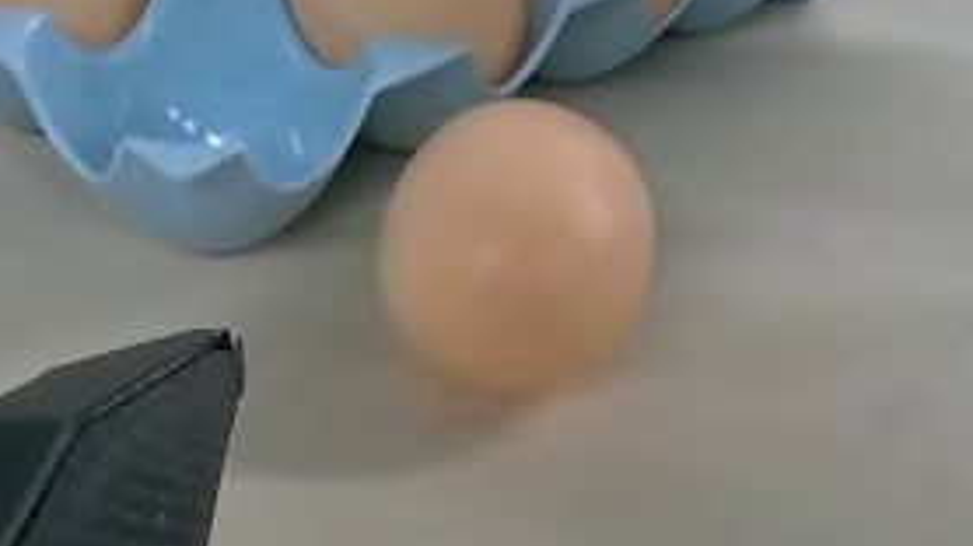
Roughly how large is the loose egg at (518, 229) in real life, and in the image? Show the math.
Real span ≈ 4.3 cm
Endpoints: (518, 103), (518, 397)
Apparent span = 397 - 103 = 294 px
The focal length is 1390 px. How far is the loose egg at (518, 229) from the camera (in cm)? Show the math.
Depth = focal length × real span / apparent span = 1390 × 4.3 / 294 = 20.3 cm
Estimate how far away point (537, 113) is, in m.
0.202
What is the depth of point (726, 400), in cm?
21.5
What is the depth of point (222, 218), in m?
0.200
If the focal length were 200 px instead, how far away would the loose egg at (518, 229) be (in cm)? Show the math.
Depth = focal length × real span / apparent span = 200 × 4.3 / 294 = 2.9 cm
